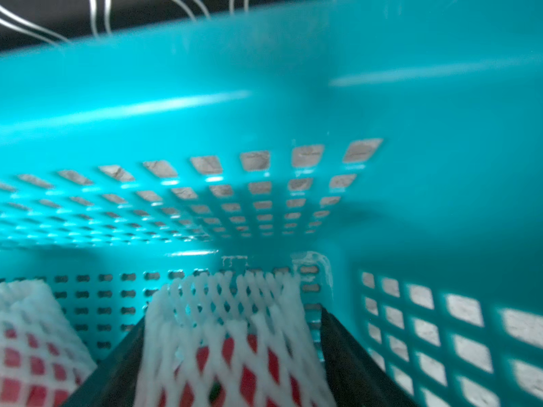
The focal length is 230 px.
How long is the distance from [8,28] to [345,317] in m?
0.229

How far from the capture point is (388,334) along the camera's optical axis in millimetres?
109

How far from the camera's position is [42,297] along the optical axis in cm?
10.7

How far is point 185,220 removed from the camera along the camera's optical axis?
91mm

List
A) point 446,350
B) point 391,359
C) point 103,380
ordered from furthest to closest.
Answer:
point 391,359
point 446,350
point 103,380

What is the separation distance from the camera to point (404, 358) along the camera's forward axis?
101 millimetres

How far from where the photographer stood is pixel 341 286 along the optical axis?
12.8 cm

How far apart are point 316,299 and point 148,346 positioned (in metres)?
0.085

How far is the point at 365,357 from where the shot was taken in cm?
7.5

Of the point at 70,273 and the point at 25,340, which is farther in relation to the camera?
the point at 70,273

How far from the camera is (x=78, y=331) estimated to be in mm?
126

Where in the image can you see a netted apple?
(226, 355)

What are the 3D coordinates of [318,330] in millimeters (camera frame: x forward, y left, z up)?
(127, -24, -63)

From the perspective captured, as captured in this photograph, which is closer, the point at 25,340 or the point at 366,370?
the point at 366,370

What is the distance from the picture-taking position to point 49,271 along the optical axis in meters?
0.128

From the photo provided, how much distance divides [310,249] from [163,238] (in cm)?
8.1

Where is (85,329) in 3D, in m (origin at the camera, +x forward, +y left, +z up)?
(0.128, 0.115, -0.073)

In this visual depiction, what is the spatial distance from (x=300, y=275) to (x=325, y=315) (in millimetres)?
34
